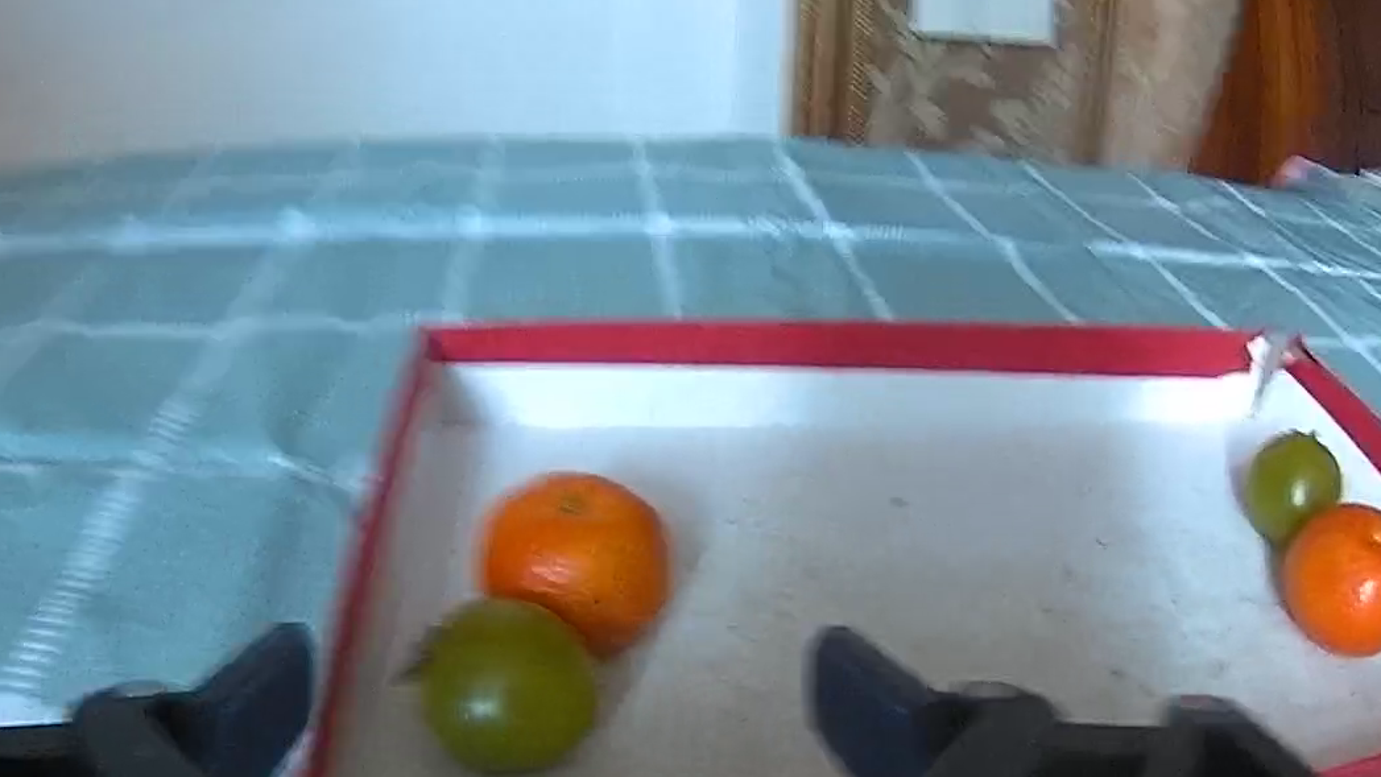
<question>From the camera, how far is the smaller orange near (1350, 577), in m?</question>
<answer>about 0.194 m</answer>
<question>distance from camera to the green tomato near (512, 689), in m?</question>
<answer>about 0.178 m</answer>
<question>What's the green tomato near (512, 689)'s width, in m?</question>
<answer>about 0.034 m</answer>
